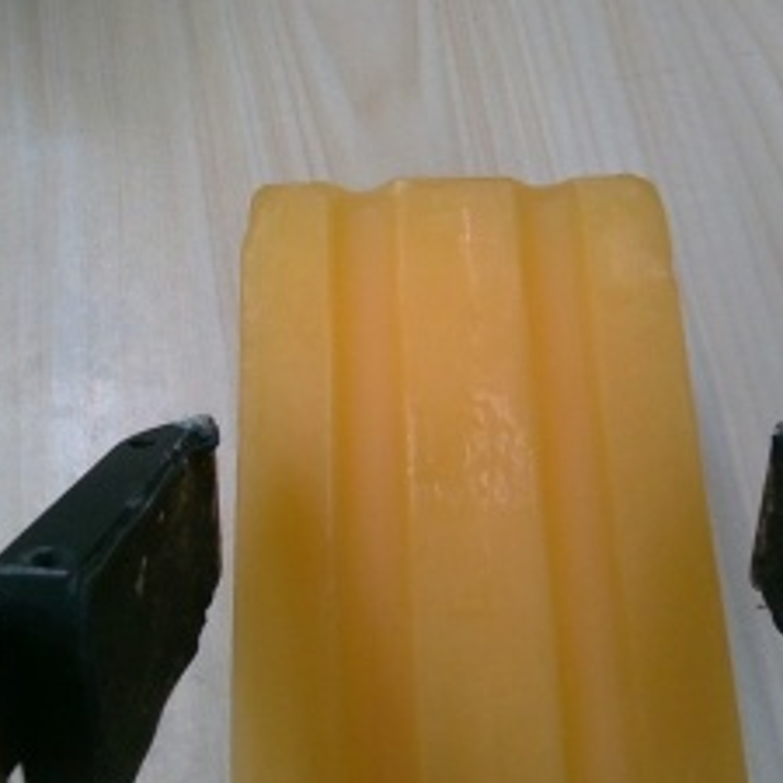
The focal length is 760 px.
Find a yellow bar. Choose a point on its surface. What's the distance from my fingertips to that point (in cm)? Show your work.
Where the fingertips would meet: at (472, 450), depth ~ 11.2 cm
Yellow bar: at (481, 666), depth ~ 10.7 cm
Forward = object depth - fingertip depth = 10.7 - 11.2 = -0.5 cm
Right of the fingertips ~ 0.1 cm
Down from the fingertips ~ 3.0 cm
Distance = sqrt(forward**2 + right**2 + down**2) = sqrt((-0.5)**2 + 0.1**2 + 3.0**2) = 3.0 cm
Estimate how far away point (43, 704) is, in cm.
6.6
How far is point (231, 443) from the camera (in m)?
0.205
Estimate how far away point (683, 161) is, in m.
0.228
